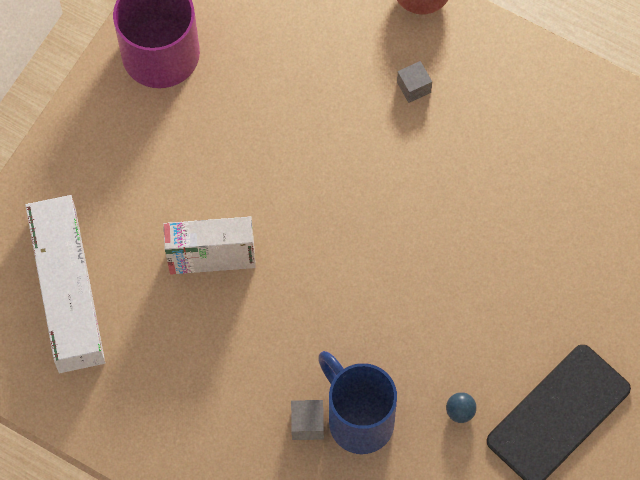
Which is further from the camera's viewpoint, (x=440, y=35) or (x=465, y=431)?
(x=440, y=35)

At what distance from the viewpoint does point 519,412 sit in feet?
6.738

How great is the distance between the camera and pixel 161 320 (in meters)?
2.101

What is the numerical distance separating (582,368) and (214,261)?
0.392m

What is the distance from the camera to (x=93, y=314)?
6.756ft

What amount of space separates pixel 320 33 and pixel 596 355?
46.7 cm

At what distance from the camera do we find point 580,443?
2044 millimetres

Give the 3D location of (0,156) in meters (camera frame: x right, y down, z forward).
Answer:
(-0.458, -0.120, 2.913)

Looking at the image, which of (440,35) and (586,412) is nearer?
(586,412)

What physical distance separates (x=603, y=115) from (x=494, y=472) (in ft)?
1.359

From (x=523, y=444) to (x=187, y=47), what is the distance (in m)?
0.544

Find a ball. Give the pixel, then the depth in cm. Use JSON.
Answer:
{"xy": [461, 407], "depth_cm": 203.3}

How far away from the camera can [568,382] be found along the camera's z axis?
2.065 m

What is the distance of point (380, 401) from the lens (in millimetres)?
2063

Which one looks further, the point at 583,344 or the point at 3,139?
the point at 3,139

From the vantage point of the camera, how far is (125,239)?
7.001 feet

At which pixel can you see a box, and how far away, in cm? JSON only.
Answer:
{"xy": [65, 284], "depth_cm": 207.1}

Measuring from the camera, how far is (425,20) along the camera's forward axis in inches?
87.61

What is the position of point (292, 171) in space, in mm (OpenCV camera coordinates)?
(-29, -73, 2161)
